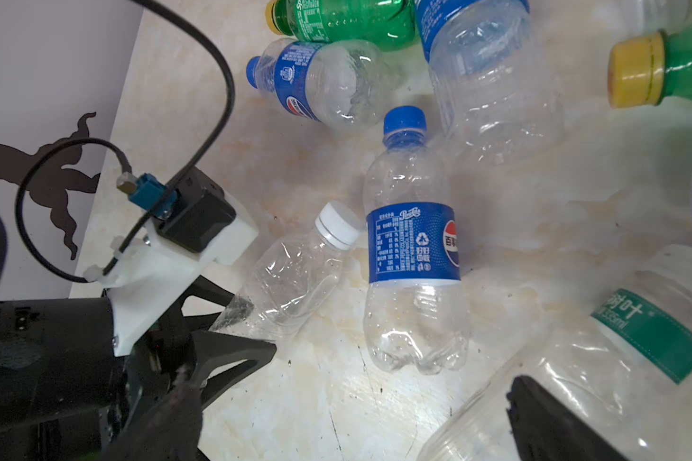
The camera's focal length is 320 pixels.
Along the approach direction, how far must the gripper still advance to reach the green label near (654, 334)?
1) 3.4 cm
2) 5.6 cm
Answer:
1)
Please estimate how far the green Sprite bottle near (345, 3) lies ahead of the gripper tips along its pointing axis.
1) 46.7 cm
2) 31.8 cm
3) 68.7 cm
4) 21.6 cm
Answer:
4)
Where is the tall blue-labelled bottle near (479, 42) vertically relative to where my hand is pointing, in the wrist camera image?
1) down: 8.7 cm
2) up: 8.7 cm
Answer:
2)
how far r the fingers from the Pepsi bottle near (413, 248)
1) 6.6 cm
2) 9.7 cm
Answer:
2)
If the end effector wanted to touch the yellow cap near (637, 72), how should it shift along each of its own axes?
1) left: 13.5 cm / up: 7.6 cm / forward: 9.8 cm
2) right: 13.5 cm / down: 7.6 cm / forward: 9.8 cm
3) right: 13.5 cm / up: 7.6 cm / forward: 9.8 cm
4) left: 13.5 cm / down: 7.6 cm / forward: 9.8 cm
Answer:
3)
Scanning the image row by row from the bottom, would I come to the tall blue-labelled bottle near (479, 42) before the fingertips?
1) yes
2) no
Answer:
2)
